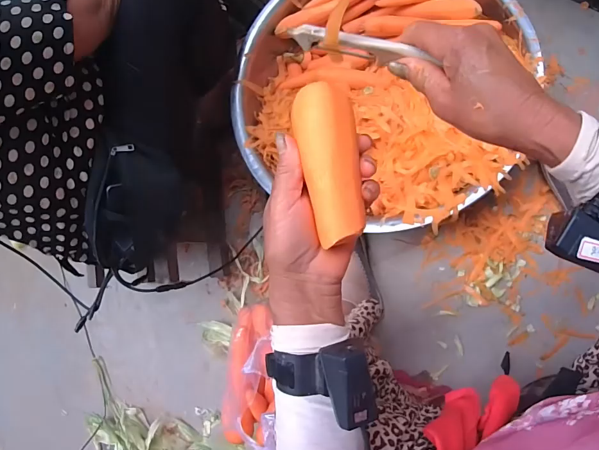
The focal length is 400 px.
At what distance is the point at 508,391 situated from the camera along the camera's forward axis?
0.429 metres

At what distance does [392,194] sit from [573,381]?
386 mm

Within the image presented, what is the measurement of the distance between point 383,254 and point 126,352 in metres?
0.801

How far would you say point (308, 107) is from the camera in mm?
281

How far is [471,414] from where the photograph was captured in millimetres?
409

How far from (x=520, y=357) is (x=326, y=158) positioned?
0.597 meters

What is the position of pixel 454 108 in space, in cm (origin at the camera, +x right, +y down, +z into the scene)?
(9.6, -7.5, 23.0)

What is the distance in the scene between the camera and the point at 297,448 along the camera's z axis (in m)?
0.292

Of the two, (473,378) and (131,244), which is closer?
(131,244)

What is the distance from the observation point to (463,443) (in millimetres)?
364

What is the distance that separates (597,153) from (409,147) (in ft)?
1.304

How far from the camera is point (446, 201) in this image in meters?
0.564

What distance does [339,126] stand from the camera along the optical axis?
27.8 centimetres

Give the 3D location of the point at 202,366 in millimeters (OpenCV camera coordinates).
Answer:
(-254, 349, 930)

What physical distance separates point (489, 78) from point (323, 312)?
0.208 metres

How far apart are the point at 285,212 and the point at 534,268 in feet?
1.851

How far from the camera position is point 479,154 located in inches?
21.50

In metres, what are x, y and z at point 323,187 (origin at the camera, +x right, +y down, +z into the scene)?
(0.017, -0.026, 0.282)

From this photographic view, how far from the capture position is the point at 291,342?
30.4 cm
